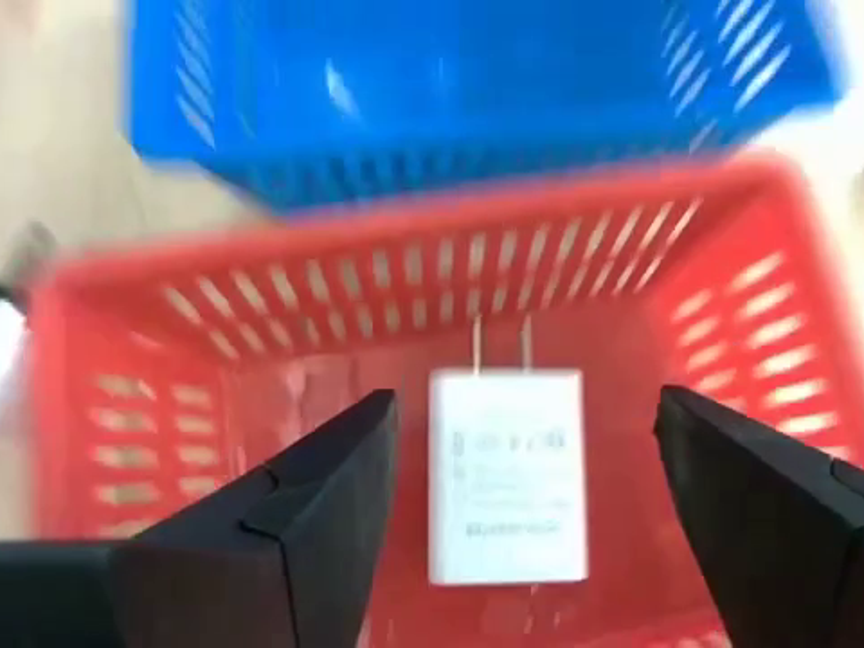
Question: Tell me how far the end effector's fingertips are from the white plug block seen at (x=506, y=434).
a) 0.03 meters b) 0.11 meters c) 0.02 meters d) 0.06 meters
Answer: a)

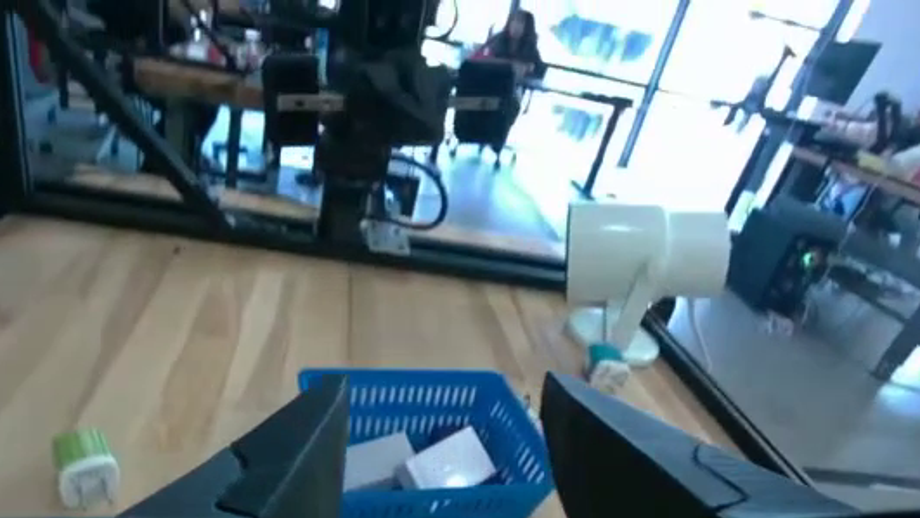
Question: Tell me how far the end effector's fingertips are from the white block seen at (x=453, y=465).
a) 0.25 meters b) 0.06 meters c) 0.12 meters
Answer: a)

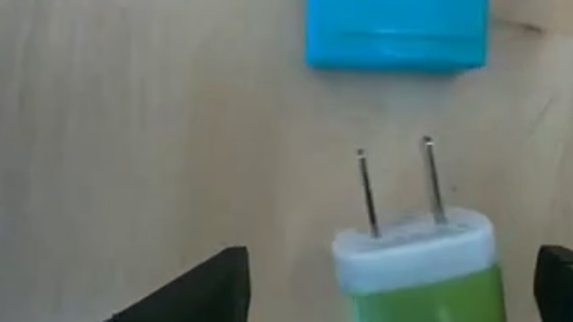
Question: Tell me how far the end effector's fingertips are from the green charger.
a) 0.02 meters b) 0.04 meters
Answer: a)

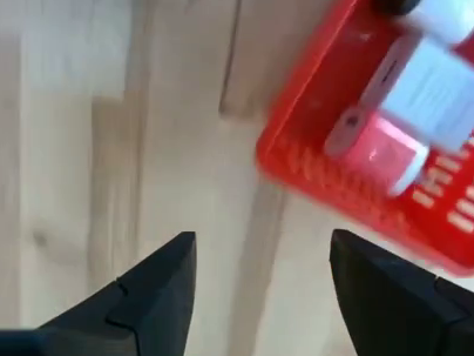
Question: Tell me how far the end effector's fingertips are from the red tray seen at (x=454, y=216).
a) 0.05 meters b) 0.10 meters
Answer: b)

